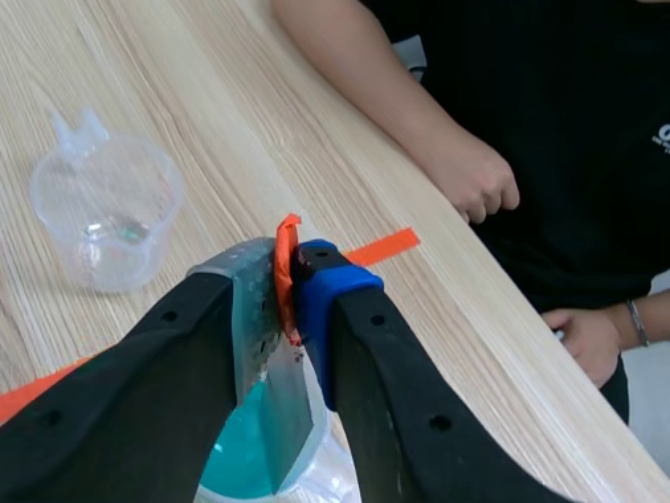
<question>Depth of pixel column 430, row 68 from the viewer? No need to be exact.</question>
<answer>The camera is 63 cm from pixel column 430, row 68.</answer>
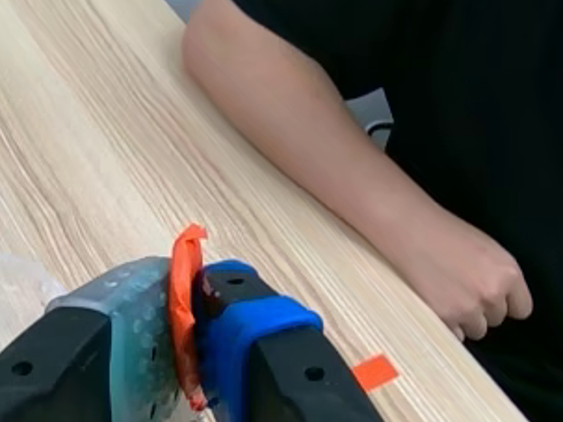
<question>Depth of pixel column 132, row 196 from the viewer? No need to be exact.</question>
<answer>The camera is 56 cm from pixel column 132, row 196.</answer>
